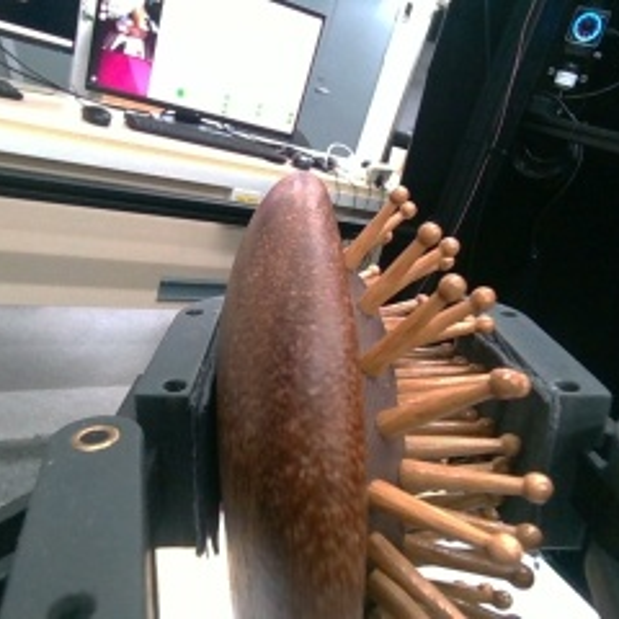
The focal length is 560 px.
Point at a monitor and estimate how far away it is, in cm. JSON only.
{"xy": [210, 58], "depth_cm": 151.6}
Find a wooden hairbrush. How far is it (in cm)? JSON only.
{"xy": [328, 548], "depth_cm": 6.3}
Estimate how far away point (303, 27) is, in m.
1.57
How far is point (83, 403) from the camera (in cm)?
151.1
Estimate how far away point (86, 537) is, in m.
0.06
